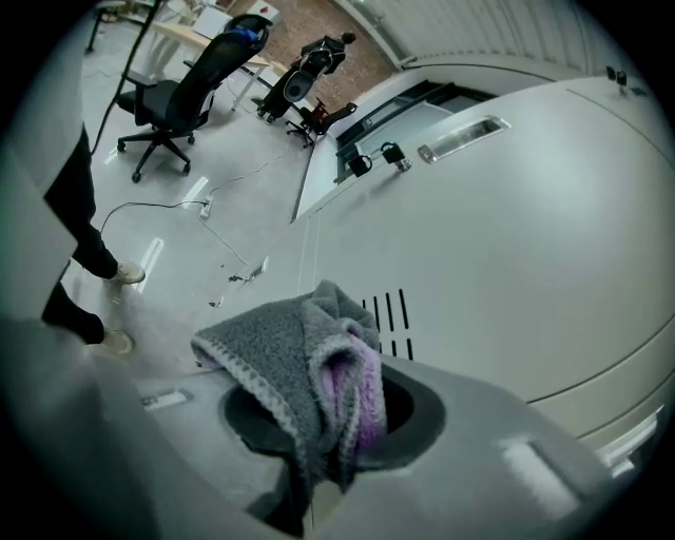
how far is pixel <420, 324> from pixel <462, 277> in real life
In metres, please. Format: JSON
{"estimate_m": 0.038}
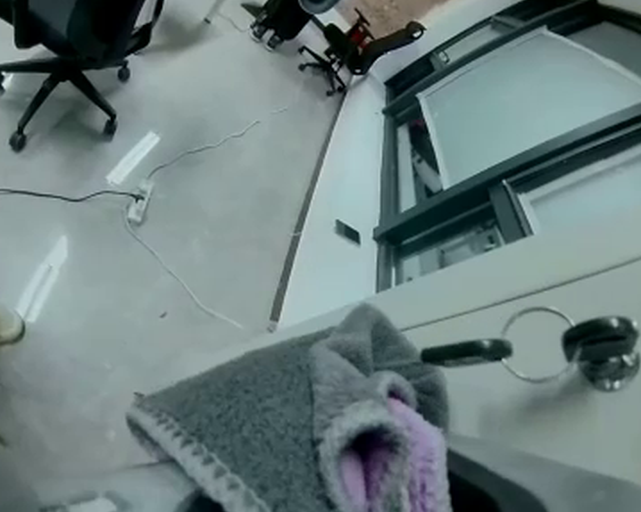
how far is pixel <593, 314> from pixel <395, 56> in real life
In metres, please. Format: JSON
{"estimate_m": 3.685}
